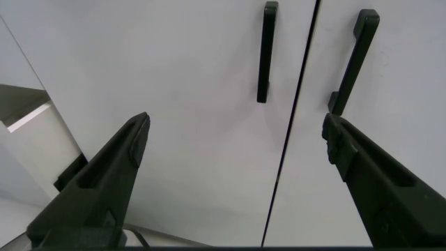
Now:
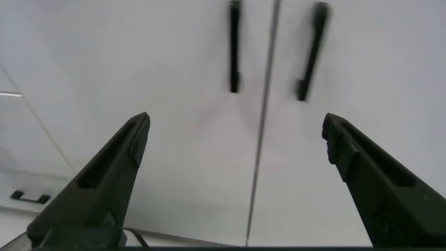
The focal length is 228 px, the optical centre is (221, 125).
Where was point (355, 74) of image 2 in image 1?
[396, 88]
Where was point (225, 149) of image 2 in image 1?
[246, 156]
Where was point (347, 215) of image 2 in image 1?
hidden
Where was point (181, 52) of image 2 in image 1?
[209, 56]
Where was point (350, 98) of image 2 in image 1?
[387, 113]
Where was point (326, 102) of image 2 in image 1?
[360, 115]
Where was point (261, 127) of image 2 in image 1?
[286, 137]
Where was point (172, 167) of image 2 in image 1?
[189, 170]
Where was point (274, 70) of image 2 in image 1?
[307, 79]
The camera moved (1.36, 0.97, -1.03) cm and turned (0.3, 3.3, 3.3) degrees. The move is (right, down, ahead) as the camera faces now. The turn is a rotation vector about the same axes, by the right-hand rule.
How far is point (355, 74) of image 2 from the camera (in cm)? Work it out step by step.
Match in image 1: (396, 88)
Lens distortion: small
Without the rotation = (396, 88) rotated by (-0.3, -3.3, -3.3) degrees = (374, 81)
Shift in x = 374 - 355 = 19 px
Pixels from centre = 374 - 221 = 153 px
Depth = (focal length * move right - pixels from centre * move ahead) / shift = (228 * 1.36 - 153 * (-1.03)) / 19 = (310.08 - (-157.59)) / 19 = 467.67 / 19 = 24.6 cm
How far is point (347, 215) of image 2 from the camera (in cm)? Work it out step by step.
Match in image 1: hidden, so can't triangulate
Depth: about 40.6 cm
